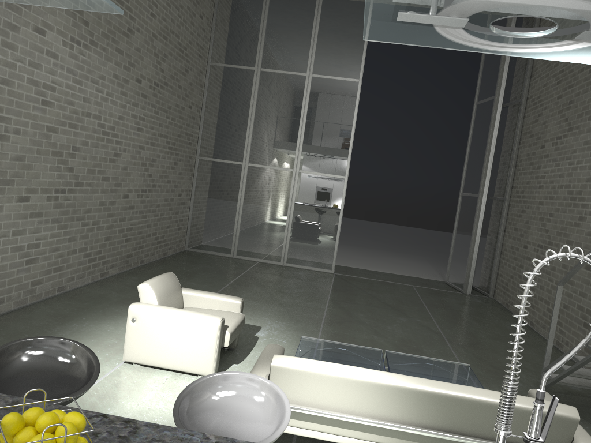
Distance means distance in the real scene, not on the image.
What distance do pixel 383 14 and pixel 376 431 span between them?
289 centimetres

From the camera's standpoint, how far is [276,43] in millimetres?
10537

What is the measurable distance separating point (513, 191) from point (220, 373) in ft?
30.1

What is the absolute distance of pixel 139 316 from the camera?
4.40 m

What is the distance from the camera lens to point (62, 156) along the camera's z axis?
6.00 metres

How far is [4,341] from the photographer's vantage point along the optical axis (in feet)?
15.2

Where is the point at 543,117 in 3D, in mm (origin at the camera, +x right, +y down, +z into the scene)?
(4349, -1824, 8960)

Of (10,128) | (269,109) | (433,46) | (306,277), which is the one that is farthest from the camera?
(269,109)

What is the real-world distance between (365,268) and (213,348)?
799 cm

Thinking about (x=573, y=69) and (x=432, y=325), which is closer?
(x=432, y=325)

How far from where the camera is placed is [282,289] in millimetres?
8446

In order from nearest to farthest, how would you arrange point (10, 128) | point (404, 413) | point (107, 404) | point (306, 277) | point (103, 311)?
point (404, 413) < point (107, 404) < point (10, 128) < point (103, 311) < point (306, 277)

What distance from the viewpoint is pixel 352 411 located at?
3116mm

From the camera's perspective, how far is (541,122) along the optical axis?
904 cm

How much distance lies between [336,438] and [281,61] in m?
8.72

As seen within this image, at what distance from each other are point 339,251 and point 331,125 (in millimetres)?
4892

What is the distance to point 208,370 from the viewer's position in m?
4.36

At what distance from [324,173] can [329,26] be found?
9.73 feet

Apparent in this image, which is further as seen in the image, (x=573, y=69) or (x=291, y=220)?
(x=291, y=220)

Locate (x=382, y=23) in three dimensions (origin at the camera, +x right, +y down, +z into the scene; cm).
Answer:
(14, -31, 80)

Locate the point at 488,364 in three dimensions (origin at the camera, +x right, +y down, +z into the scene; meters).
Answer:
(2.23, 1.65, 5.91)

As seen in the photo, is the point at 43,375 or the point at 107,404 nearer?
the point at 43,375

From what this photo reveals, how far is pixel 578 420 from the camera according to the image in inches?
114
